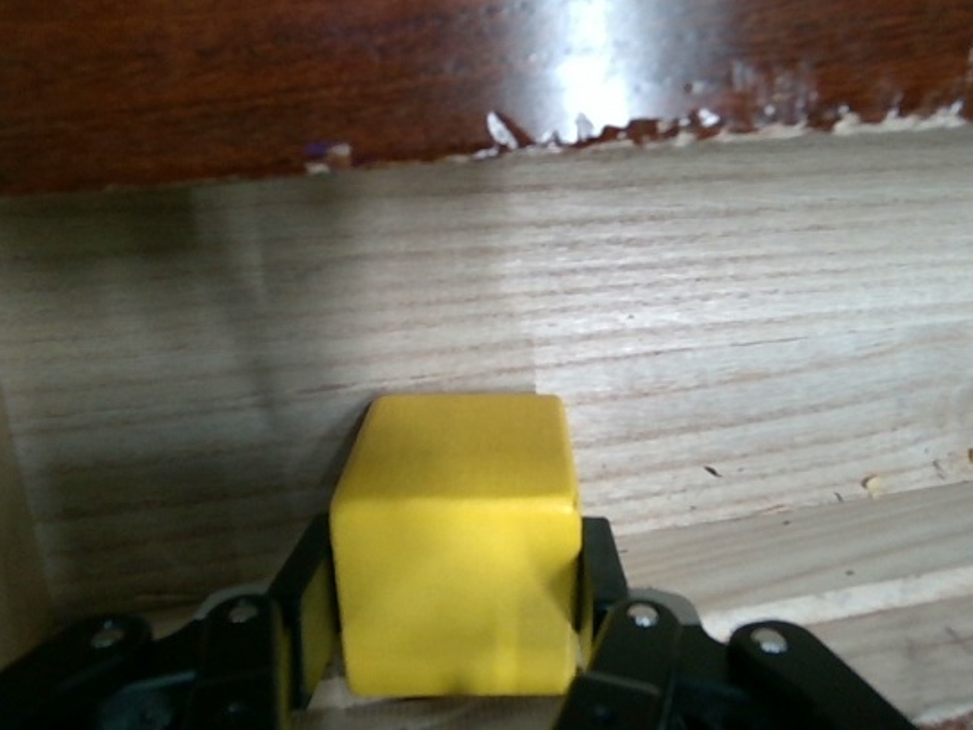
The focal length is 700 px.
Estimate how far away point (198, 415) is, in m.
0.177
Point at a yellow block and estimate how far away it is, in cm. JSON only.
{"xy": [457, 528], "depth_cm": 13.5}
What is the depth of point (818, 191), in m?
0.194
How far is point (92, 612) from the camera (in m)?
0.182
